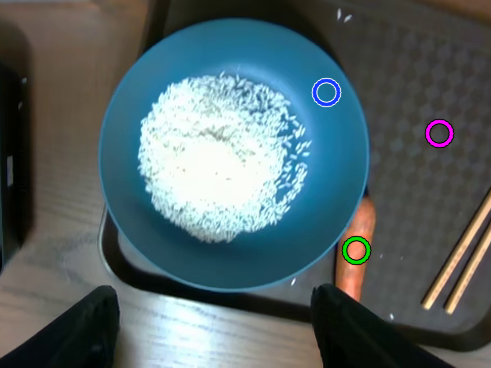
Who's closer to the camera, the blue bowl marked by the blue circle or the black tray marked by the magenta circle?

The blue bowl is nearer the lens.

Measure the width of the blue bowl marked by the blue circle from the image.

Around 0.207 m, I'd say.

